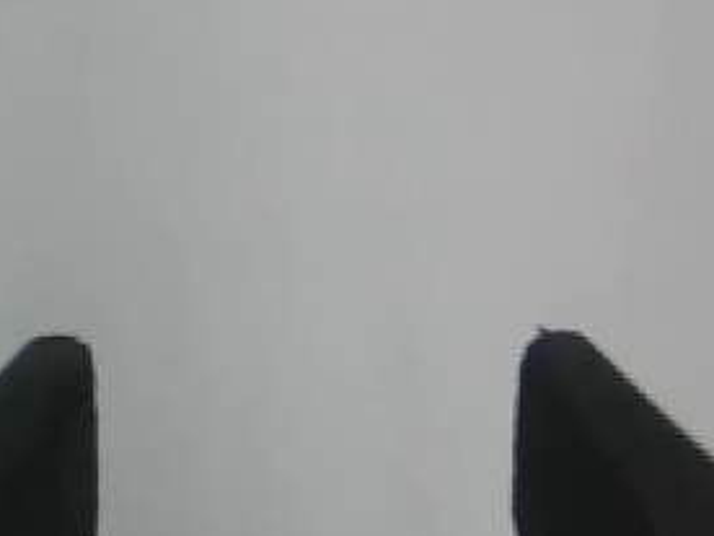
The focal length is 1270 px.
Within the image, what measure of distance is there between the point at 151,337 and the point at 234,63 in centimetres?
10.6

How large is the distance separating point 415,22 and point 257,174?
3.26 inches

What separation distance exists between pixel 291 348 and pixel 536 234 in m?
0.08

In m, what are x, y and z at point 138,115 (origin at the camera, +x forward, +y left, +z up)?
(0.418, 0.073, 0.050)

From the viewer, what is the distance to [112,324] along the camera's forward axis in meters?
0.38

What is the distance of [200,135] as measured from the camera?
41.3 cm

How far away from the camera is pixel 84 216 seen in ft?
1.30

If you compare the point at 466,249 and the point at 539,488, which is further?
the point at 466,249

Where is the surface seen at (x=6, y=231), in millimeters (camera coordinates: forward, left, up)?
(395, 110, 11)

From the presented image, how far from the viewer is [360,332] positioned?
0.37 meters

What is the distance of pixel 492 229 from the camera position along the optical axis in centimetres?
39.1

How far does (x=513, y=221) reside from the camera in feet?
1.29

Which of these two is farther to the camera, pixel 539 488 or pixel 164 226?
pixel 164 226

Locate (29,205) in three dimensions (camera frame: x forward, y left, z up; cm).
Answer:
(40.0, 10.4, 1.9)

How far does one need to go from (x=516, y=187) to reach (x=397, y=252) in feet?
0.14

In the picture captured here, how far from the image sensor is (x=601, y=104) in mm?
414

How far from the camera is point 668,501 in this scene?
92mm

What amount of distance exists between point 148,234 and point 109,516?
0.289 ft

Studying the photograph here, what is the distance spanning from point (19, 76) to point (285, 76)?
0.09 metres

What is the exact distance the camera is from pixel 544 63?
1.391ft
